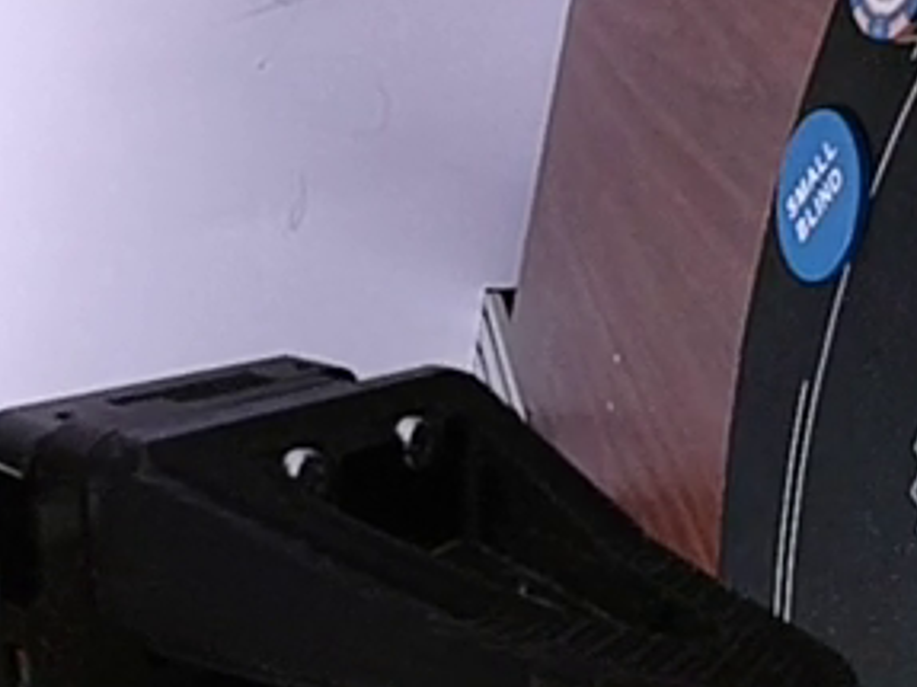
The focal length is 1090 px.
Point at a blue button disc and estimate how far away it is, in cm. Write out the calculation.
Location: (822, 183)
Opposite edges: (808, 282), (837, 112)
Size in the image = √((837 - 808)² + (282 - 112)²) = 172 px
Physical size ≈ 4.8 cm
Depth = focal length · physical size / size in the image = 1090 · 4.8 / 172 = 30.4 cm
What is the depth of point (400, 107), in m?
0.684
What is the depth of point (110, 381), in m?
0.752
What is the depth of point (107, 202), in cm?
68.0
